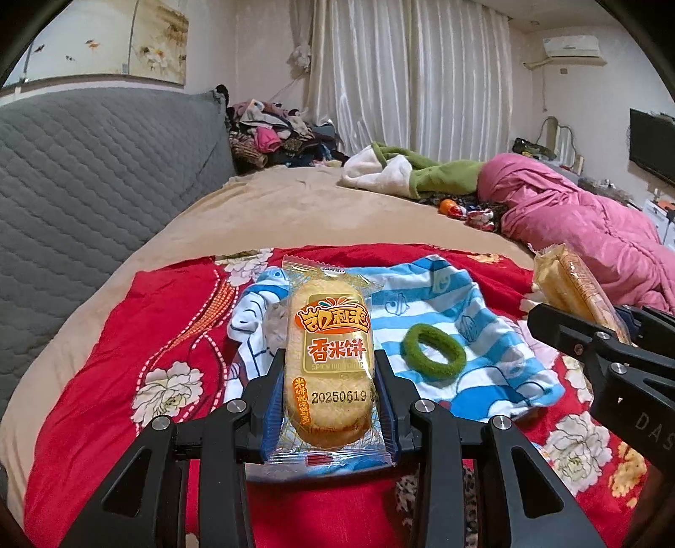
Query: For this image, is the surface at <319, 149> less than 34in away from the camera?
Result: No.
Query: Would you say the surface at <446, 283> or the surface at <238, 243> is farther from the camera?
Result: It's the surface at <238, 243>.
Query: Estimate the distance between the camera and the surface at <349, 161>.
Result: It's about 39.5in away.
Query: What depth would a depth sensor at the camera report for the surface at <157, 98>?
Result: I'd estimate 26.4in.
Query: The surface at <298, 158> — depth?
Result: 62.7in, roughly.
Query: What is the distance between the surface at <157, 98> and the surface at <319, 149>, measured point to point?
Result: I get 48.2in.
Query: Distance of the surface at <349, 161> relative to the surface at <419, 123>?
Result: That's roughly 65.6in.
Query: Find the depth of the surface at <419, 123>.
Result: Depth: 80.5in.
